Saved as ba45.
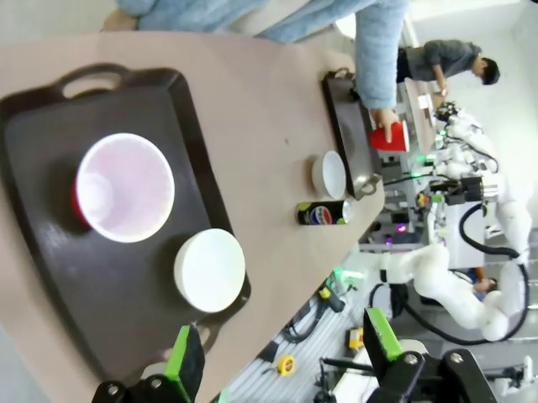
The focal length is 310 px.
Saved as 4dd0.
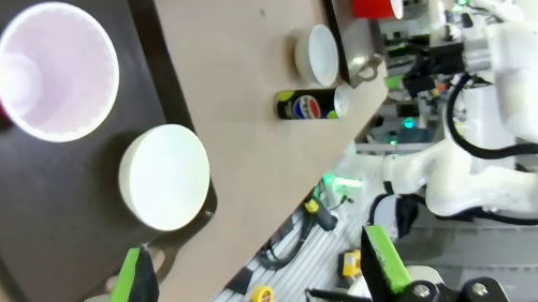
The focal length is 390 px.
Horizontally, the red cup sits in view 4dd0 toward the right.
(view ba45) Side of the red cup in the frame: right.
